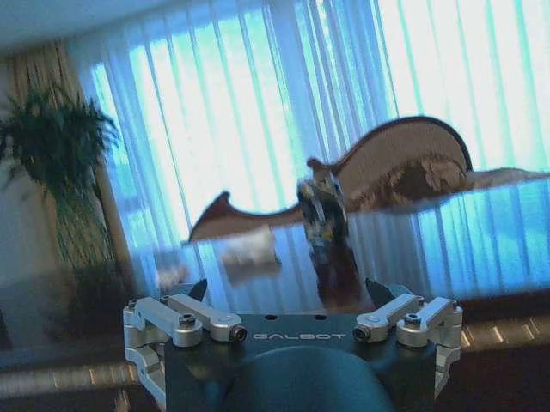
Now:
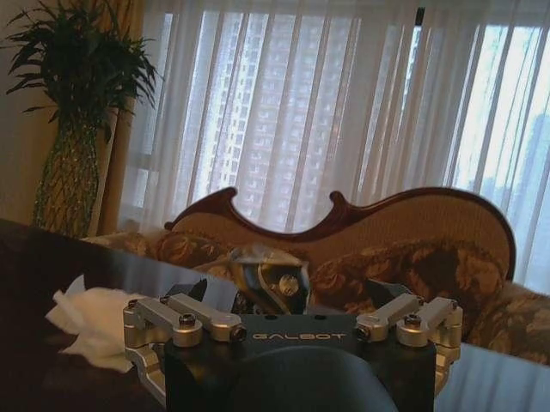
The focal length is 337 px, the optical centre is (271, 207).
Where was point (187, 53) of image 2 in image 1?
[131, 93]
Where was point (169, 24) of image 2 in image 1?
[105, 75]
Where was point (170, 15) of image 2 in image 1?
[102, 67]
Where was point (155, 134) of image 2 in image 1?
[132, 174]
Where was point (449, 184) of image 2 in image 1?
[397, 115]
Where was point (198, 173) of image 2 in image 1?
[186, 191]
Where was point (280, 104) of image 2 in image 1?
[231, 104]
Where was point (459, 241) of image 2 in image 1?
[420, 156]
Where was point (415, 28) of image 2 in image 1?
out of view
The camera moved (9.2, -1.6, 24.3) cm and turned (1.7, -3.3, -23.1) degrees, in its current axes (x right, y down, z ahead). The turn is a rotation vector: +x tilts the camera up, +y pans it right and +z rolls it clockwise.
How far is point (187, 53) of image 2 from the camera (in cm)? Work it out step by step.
Same point in image 1: (131, 93)
Lens distortion: small
With the camera's turn undone = (131, 93) rotated by (-1.7, 3.3, 23.1) degrees = (206, 65)
Parallax in x = 206 - 187 = 19 px
Pixels from centre = 206 - 271 = -65 px
Depth = (focal length × move right - pixels from centre × move ahead) / parallax = (337 × 9.2 - (-65) × 24.3) / 19 = (3100.4 - (-1579.5)) / 19 = 4679.9 / 19 = 246.3 cm
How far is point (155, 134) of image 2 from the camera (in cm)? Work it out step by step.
Same point in image 1: (132, 174)
Lens distortion: small
With the camera's turn undone = (132, 174) rotated by (-1.7, 3.3, 23.1) degrees = (176, 138)
Parallax in x = 176 - 155 = 21 px
Pixels from centre = 176 - 271 = -95 px
Depth = (focal length × move right - pixels from centre × move ahead) / parallax = (337 × 9.2 - (-95) × 24.3) / 21 = (3100.4 - (-2308.5)) / 21 = 5408.9 / 21 = 257.6 cm
